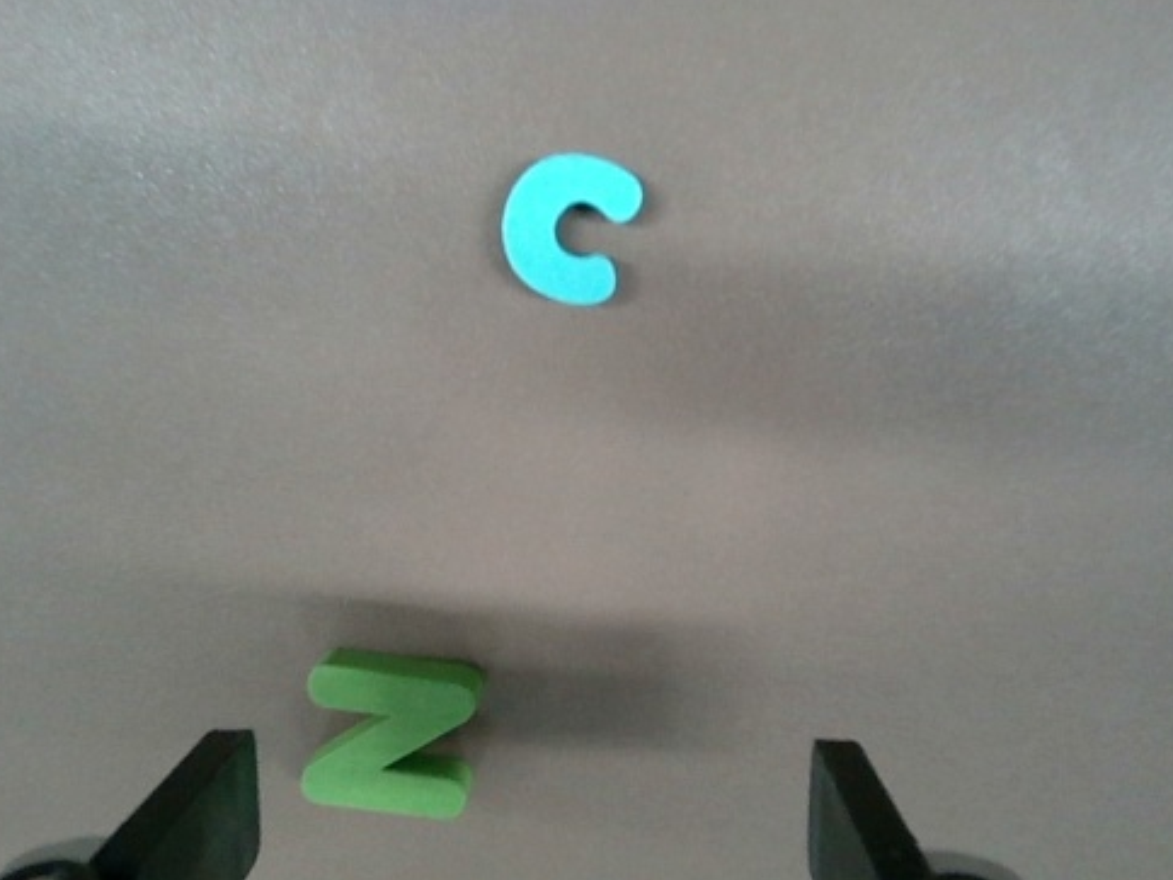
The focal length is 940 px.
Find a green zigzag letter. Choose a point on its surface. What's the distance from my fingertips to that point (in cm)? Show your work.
Where the fingertips would meet: pixel (535, 782), depth ≈ 16.4 cm
Green zigzag letter: pixel (374, 767), depth ≈ 17.9 cm
Ahead = object depth - fingertip depth = 17.9 - 16.4 = 1.5 cm
Right of the fingertips ≈ -3.2 cm
Down from the fingertips ≈ 0.3 cm
Distance = √(ahead² + right² + down²) = √(1.5² + (-3.2)² + 0.3²) = 3.5 cm
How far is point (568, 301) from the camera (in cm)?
16.2
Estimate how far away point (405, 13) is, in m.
0.16
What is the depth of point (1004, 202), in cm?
16.4
